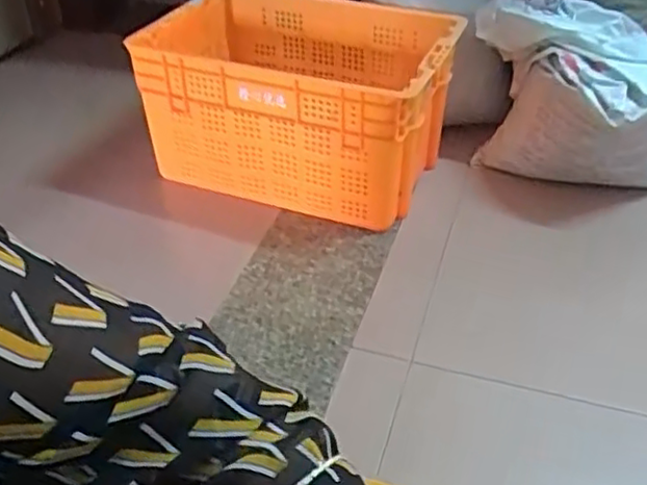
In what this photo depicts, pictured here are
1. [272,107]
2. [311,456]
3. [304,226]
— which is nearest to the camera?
[311,456]

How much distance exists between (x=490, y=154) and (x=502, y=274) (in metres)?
0.307

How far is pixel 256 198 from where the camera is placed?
1482 millimetres

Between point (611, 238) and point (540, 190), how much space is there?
191 mm

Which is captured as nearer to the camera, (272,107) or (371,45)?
(272,107)

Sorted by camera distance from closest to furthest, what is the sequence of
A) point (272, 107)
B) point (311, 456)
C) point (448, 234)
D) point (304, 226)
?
1. point (311, 456)
2. point (272, 107)
3. point (304, 226)
4. point (448, 234)

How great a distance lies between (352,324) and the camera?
124.2 centimetres

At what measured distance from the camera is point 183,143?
4.789ft

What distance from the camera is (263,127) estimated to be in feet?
4.421

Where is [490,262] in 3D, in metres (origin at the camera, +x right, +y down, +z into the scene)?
(0.369, 0.045, 1.524)

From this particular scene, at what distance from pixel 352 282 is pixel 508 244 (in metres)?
0.421

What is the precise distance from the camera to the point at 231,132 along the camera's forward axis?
4.559 feet

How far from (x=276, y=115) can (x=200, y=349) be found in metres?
1.040

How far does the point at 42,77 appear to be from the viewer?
2.070 meters

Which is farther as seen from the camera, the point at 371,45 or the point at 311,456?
the point at 371,45

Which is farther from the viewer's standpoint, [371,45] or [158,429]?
[371,45]

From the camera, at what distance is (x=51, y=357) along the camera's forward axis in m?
0.265

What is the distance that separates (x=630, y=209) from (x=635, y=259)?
0.114 meters

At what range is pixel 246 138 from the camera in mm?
1384

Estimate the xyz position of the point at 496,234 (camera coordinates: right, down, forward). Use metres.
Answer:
(0.383, -0.017, 1.524)

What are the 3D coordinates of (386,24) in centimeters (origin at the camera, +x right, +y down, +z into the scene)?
(13.9, -48.3, 153.1)

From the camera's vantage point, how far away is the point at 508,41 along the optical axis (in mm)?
1482

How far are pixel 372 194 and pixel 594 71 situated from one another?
1.680 ft
